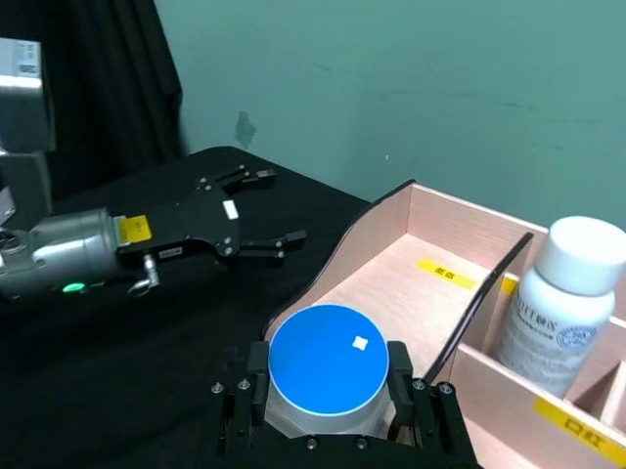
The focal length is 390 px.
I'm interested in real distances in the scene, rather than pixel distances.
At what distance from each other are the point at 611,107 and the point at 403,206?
0.671 ft

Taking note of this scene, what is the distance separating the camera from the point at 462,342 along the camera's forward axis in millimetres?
242

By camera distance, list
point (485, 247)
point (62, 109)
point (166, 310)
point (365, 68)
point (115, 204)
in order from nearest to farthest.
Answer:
point (485, 247) → point (166, 310) → point (365, 68) → point (115, 204) → point (62, 109)

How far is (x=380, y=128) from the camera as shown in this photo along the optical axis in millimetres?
530

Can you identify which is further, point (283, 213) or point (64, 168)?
point (64, 168)

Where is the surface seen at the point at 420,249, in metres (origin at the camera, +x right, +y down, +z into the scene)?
(0.101, 0.014, 0.355)

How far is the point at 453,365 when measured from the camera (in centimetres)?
24.8

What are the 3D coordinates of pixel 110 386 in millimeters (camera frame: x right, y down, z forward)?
(-183, 139, 348)

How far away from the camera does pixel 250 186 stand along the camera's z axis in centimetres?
36.6

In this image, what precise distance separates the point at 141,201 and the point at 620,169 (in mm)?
635

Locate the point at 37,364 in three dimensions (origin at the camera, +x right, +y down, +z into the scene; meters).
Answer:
(-0.267, 0.128, 0.373)

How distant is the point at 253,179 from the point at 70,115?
0.70 metres

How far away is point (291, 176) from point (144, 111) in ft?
1.33

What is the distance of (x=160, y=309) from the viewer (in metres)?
0.42

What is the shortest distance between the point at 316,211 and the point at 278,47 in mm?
265

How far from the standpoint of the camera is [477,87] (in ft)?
1.36

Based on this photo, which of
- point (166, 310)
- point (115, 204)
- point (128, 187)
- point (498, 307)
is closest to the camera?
point (498, 307)

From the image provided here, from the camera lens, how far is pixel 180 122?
945mm

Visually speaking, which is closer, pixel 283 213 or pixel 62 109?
pixel 283 213

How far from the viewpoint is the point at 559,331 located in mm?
196

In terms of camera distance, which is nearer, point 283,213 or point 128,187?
point 283,213

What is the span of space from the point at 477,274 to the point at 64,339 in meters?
0.41

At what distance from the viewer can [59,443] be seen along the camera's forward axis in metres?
0.31
